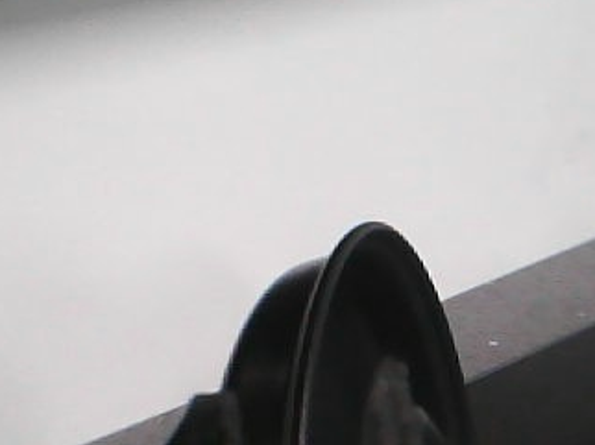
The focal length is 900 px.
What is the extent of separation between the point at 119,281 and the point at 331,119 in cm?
17.2

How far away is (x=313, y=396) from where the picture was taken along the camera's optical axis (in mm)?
160

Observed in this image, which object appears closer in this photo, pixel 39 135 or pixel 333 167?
pixel 39 135

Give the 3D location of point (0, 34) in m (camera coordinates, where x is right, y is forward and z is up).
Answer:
(-0.152, 0.475, 0.096)

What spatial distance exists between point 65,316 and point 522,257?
0.378 m

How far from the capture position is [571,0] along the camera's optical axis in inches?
26.33

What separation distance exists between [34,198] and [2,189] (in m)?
0.018

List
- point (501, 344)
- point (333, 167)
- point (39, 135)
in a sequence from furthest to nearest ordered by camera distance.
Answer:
1. point (501, 344)
2. point (333, 167)
3. point (39, 135)

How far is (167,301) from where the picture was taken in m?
0.573

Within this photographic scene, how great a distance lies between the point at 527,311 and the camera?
69.1 cm

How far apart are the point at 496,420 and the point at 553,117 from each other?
252 mm

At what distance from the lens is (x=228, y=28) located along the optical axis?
0.538 meters

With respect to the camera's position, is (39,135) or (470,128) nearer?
(39,135)

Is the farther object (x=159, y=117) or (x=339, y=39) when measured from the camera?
(x=339, y=39)

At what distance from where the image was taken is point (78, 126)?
20.06 inches

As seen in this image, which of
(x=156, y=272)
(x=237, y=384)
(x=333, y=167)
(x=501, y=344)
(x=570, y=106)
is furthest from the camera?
(x=570, y=106)

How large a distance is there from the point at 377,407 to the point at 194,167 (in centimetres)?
44.6

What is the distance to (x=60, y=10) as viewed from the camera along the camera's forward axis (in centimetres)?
48.6

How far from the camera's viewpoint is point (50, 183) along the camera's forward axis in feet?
1.675

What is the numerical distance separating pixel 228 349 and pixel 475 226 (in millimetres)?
217

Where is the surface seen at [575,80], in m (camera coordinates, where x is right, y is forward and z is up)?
(0.212, 0.695, 0.108)

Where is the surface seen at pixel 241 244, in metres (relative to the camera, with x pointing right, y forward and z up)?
(-0.037, 0.587, -0.014)

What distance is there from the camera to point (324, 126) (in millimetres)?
593
